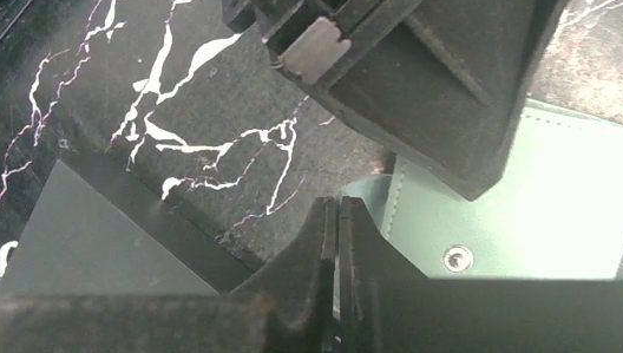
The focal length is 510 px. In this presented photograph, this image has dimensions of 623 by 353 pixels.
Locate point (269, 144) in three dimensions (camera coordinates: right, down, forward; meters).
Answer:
(-0.017, -0.013, 0.209)

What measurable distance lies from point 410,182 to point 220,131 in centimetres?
8.6

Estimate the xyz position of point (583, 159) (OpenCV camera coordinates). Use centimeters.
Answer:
(8.3, -0.5, 15.1)

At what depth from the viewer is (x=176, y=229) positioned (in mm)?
218

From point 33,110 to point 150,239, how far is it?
98mm

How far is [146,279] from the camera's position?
21.1 centimetres

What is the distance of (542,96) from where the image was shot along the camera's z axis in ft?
0.554

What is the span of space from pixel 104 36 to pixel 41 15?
36 mm

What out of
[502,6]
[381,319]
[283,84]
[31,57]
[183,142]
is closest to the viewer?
[381,319]

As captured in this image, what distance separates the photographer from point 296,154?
0.206 meters

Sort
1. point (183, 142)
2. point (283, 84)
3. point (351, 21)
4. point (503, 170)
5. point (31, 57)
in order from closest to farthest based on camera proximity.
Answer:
point (351, 21), point (503, 170), point (283, 84), point (183, 142), point (31, 57)

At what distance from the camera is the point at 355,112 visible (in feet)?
0.351

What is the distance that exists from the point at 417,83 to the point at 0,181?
234mm

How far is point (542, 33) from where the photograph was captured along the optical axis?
4.38 inches

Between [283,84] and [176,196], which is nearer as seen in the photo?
[283,84]

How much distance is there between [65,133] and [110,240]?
0.212ft

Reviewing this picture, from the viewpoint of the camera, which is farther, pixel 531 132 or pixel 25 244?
pixel 25 244

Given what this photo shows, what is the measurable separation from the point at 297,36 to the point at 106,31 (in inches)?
7.15

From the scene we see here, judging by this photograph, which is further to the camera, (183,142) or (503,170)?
(183,142)

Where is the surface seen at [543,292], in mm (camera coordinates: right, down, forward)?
(20, 10, 43)

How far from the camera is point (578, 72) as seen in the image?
164mm

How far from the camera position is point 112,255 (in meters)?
0.215

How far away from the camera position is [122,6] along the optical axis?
22.1cm
